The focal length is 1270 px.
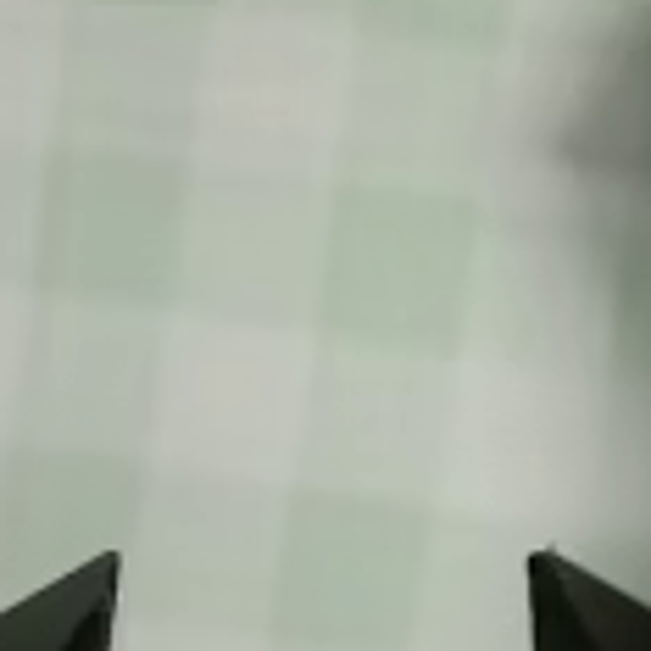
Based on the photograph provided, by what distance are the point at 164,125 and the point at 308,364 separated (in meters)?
0.077

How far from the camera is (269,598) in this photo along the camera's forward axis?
0.352m

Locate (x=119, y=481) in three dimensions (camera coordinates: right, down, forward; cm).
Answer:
(-5.7, 4.3, 35.3)

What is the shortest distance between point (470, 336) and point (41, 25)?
146 mm

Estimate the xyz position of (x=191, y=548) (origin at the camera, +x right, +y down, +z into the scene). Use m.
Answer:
(-0.037, 0.062, 0.353)

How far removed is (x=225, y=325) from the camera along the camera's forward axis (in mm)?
352

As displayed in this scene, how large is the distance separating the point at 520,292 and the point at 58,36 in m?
0.145

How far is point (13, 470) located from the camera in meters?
0.354

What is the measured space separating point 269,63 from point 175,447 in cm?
10.9

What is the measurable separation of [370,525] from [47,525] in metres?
0.090

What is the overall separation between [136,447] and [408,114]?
0.119 metres

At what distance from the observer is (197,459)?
1.157 feet

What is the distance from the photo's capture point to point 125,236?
353 mm

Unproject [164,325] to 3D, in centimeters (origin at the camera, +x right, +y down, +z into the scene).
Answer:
(-4.5, 0.0, 35.3)

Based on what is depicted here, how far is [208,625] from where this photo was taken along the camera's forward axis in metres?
0.352

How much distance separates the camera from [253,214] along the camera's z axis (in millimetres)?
352

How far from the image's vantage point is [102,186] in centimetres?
35.2

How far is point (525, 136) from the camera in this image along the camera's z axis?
0.349 metres
